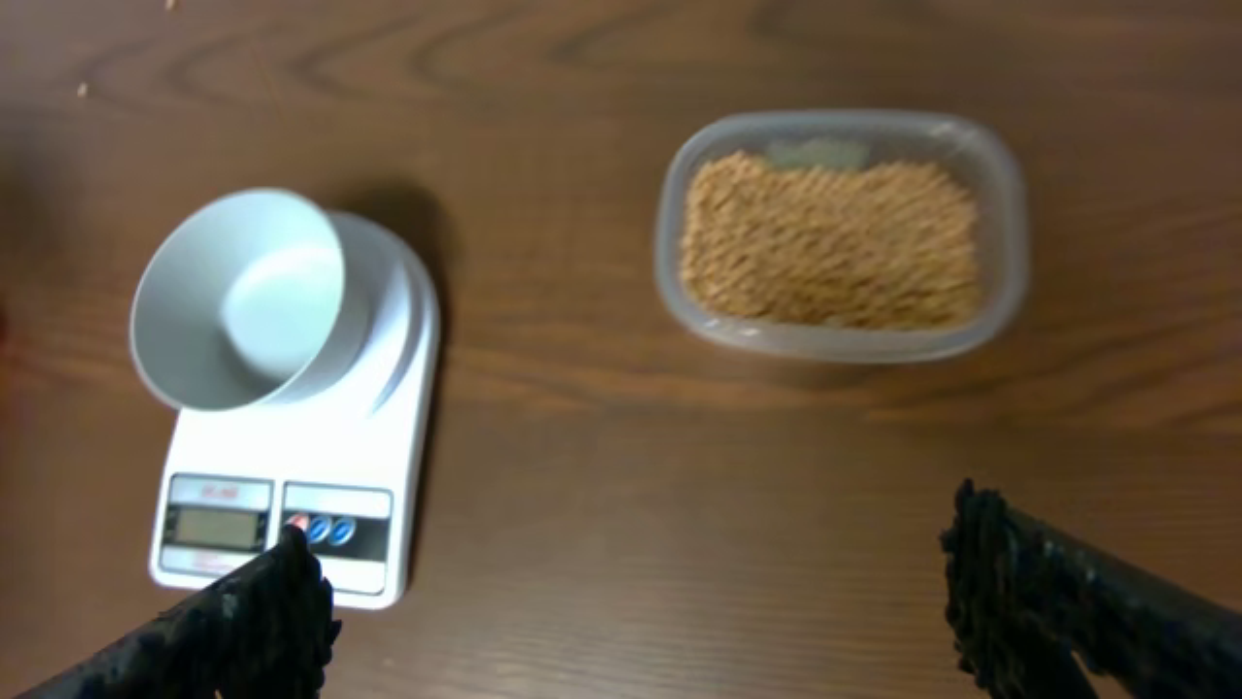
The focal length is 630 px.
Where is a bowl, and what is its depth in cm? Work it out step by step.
Position in the image: (878, 136)
Endpoints: (656, 236), (1025, 236)
Span in pixels = 1025 - 656 = 369 px
Physical span ≈ 16.4 cm
Distance = focal length · physical span / span in pixels = 630 · 16.4 / 369 = 28.0 cm
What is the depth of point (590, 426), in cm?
35.4
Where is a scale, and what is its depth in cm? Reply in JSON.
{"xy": [307, 465], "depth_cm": 34.9}
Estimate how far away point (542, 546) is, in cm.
33.9
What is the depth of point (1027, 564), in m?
0.07
